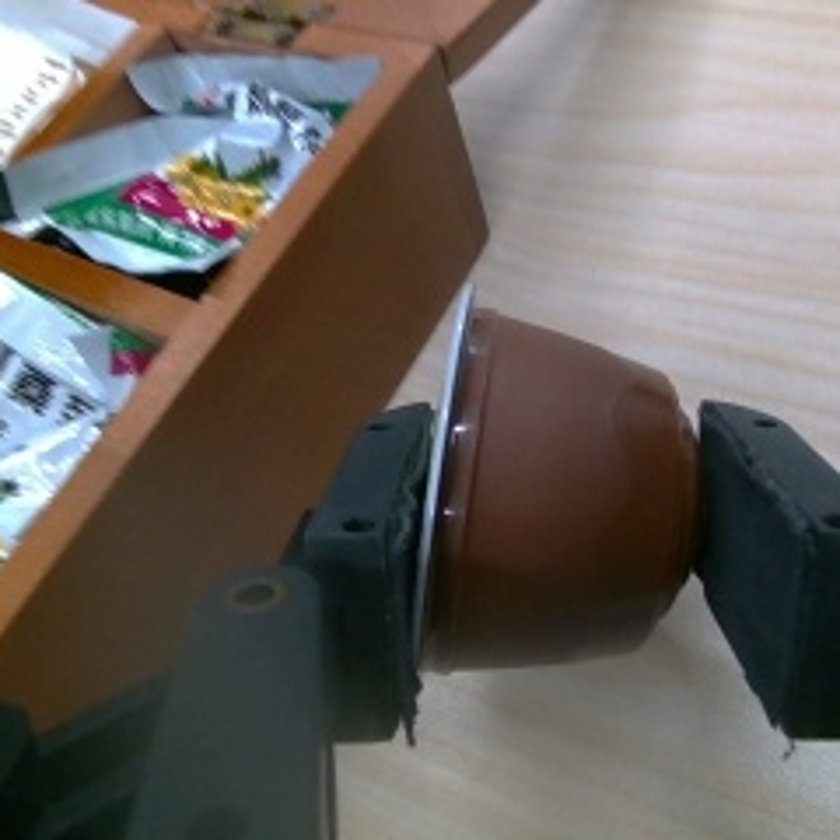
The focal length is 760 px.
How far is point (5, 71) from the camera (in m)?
0.173
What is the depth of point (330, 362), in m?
0.140
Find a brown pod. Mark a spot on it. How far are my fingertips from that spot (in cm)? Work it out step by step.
Where the fingertips would meet: pixel (559, 463), depth ≈ 11.2 cm
Brown pod: pixel (565, 540), depth ≈ 8.5 cm
Ahead = object depth - fingertip depth = 8.5 - 11.2 = -2.7 cm
Right of the fingertips ≈ -0.2 cm
Down from the fingertips ≈ 0.7 cm
Straight-line distance = sqrt(ahead^2 + right^2 + down^2) = sqrt((-2.7)^2 + (-0.2)^2 + 0.7^2) = 2.8 cm
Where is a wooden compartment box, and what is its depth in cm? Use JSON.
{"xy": [292, 348], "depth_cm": 12.9}
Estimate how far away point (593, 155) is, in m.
0.187
